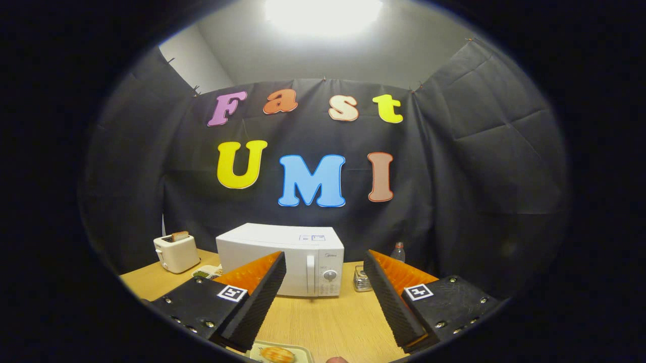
Q1. What's the depth to pixel column 354, row 73 in millimetres? Just the number.
A1. 1257

Q2. Between the metal holder at column 361, row 280 and the vertical handle at column 311, row 273, which is further from where the shot was taken?
A2. metal holder

Q3. Seen from the camera, which is farther off, pixel column 414, row 296 or the small dish at column 205, row 273?
A3. small dish at column 205, row 273

Q4. What's the camera depth reading for pixel column 281, row 101 in millimetres? Just the number.
A4. 873

Q5. Looking at this photo, is pixel column 424, row 147 or pixel column 311, row 283 farther from where the picture was taken?
A5. pixel column 424, row 147

